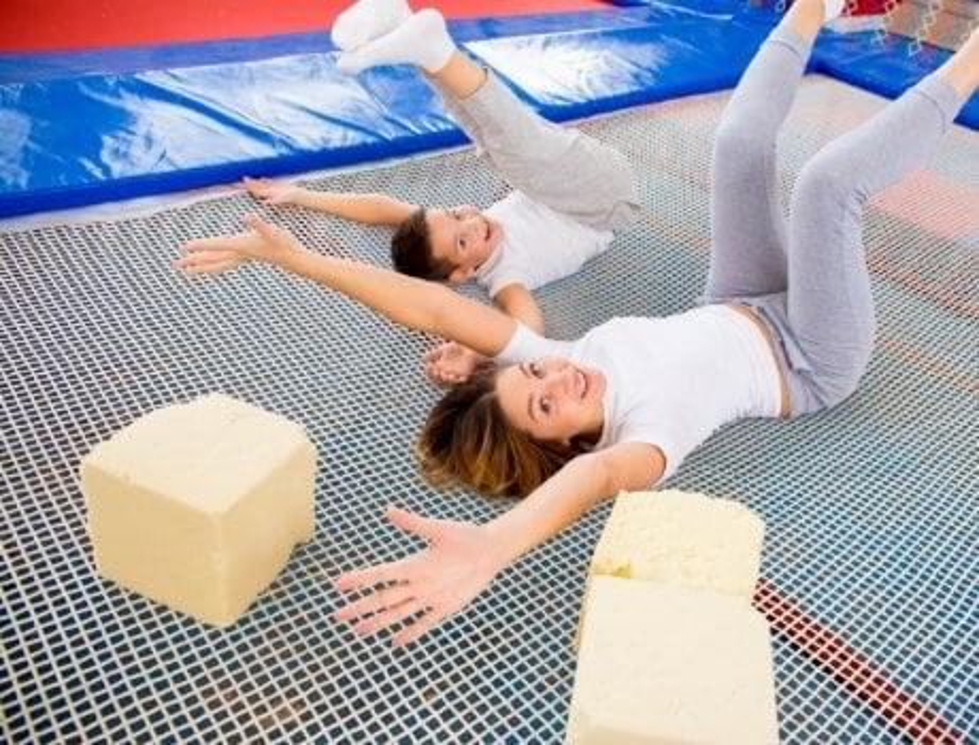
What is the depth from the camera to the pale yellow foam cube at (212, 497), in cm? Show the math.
Opposite edges: (80, 484), (316, 484)
Actual span across the line of sight ≈ 30.1 cm
Apparent span = 316 - 80 = 236 px
Focal length ≈ 890 px
Depth = focal length * actual span / apparent span = 890 * 30.1 / 236 = 113.5 cm
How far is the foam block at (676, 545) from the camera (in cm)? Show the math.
Opposite edges: (601, 531), (761, 556)
Actual span across the line of sight ≈ 19.8 cm
Apparent span = sqrt((761 - 601)^2 + (556 - 531)^2) = 162 px
Depth = focal length * actual span / apparent span = 890 * 19.8 / 162 = 108.8 cm
